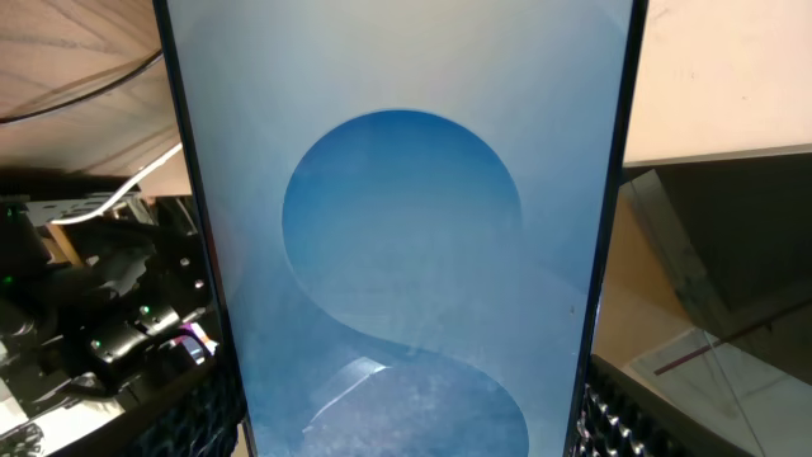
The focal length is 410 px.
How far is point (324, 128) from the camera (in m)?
0.070
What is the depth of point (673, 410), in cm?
6.8
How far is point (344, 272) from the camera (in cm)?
7.9
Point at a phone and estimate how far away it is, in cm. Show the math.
Position in the image: (404, 126)
Edges: (203, 228), (609, 228)
Span in pixels = 609 - 203 = 406 px
True span ≈ 7.5 cm
Depth = focal length · true span / span in pixels = 410 · 7.5 / 406 = 7.6 cm
